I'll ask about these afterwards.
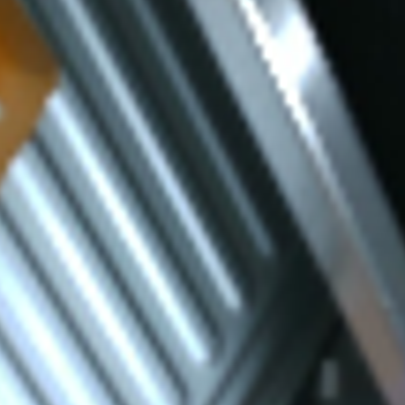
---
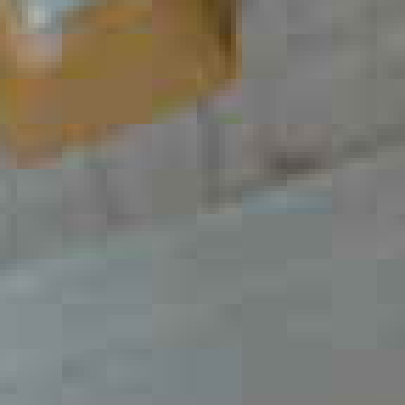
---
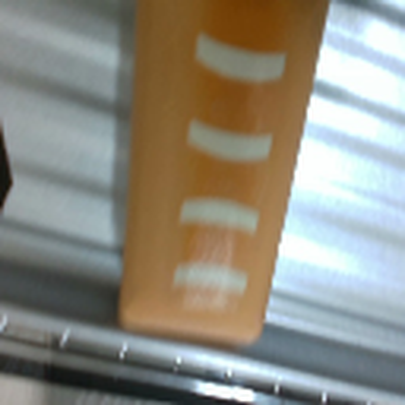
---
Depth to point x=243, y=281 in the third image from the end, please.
35.0 centimeters
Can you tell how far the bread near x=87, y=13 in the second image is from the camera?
10.4 centimeters
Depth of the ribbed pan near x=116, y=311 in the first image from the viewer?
32.3 centimeters
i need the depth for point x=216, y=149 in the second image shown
14.5 centimeters
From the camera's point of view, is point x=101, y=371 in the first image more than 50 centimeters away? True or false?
false
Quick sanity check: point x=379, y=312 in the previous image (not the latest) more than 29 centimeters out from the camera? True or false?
false
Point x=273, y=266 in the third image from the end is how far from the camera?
35.7 centimeters
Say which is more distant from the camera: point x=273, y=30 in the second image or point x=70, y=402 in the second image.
point x=70, y=402 in the second image
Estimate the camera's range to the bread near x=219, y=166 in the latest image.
9.8 centimeters
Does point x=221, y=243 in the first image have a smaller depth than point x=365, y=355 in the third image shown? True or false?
false
